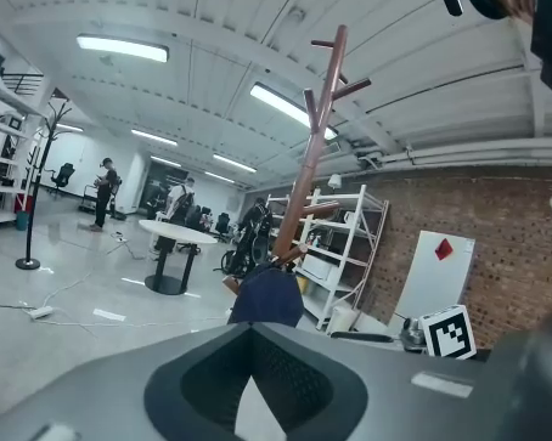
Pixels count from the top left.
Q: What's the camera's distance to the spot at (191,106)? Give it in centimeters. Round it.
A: Around 290 cm.
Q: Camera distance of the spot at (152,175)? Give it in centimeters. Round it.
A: About 494 cm from the camera.
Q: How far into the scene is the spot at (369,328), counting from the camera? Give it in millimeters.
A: Looks like 2192 mm.
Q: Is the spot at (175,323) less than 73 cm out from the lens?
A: no
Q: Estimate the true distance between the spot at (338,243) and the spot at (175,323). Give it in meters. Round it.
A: About 2.84 m, straight-line.
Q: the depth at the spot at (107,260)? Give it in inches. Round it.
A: 75 in.
